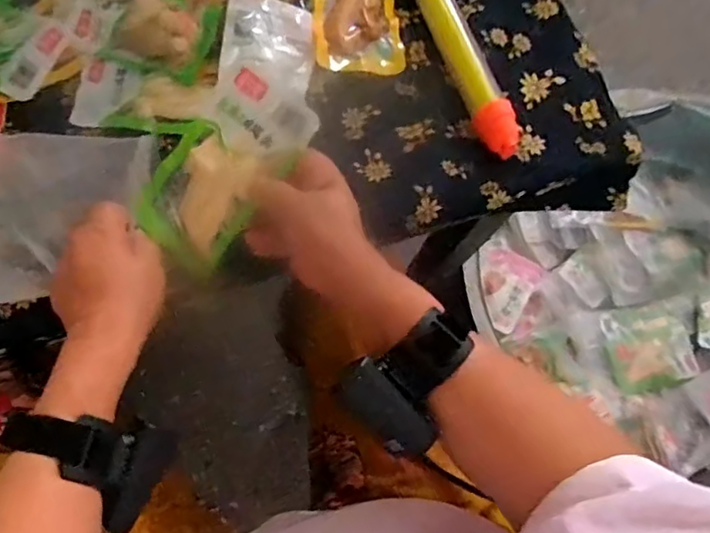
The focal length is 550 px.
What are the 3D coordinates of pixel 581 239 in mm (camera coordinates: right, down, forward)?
(354, -36, 960)

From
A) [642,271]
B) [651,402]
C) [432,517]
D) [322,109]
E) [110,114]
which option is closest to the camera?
[432,517]

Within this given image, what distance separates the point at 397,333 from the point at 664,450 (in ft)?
2.200

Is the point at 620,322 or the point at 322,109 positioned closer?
the point at 322,109

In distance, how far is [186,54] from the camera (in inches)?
18.32

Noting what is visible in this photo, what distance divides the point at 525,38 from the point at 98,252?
16.91 inches

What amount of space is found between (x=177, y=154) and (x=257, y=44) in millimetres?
141

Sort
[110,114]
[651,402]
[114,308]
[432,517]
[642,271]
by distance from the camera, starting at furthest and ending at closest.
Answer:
[642,271] → [651,402] → [110,114] → [432,517] → [114,308]

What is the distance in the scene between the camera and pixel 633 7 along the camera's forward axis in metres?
1.325

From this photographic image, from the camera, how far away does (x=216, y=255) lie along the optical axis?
0.388 metres

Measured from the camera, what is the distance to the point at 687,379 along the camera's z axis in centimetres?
89.8

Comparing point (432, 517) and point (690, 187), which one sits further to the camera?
point (690, 187)

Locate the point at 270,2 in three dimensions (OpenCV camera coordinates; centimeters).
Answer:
(-7.8, -22.6, 50.2)

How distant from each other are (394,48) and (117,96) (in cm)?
24.3

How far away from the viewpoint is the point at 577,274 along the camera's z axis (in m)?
0.950

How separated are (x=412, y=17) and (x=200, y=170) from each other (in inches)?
10.74

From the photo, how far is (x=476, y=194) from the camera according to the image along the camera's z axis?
478mm

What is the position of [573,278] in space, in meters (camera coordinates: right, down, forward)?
(0.341, 0.025, 0.949)

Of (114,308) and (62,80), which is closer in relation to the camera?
(114,308)

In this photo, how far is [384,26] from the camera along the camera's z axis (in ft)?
1.753

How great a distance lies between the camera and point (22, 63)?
0.443 m

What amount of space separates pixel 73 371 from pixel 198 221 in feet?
0.471

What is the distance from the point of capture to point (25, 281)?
0.378 metres
